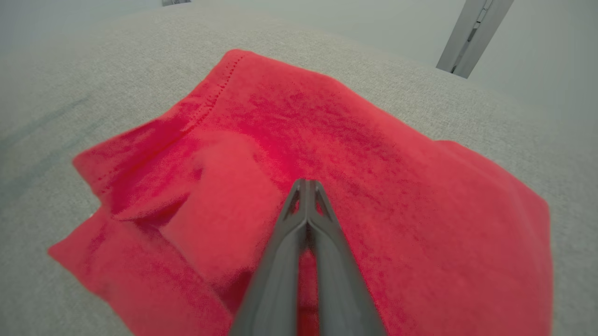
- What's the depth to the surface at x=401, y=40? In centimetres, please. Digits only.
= 55.0
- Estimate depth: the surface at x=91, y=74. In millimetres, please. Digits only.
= 240
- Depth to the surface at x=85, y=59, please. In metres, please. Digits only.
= 0.263
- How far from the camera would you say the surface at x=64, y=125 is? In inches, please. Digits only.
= 7.5
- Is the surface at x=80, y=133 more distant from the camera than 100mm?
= Yes.
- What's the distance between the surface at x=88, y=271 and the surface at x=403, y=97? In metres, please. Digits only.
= 0.260
